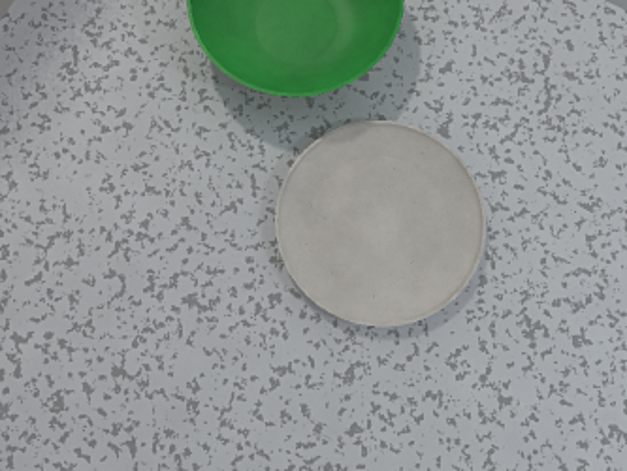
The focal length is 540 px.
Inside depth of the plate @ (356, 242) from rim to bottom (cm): 1
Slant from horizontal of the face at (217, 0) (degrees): 45
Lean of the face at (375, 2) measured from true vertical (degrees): 45
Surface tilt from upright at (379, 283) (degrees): 89
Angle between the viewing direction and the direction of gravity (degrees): 11
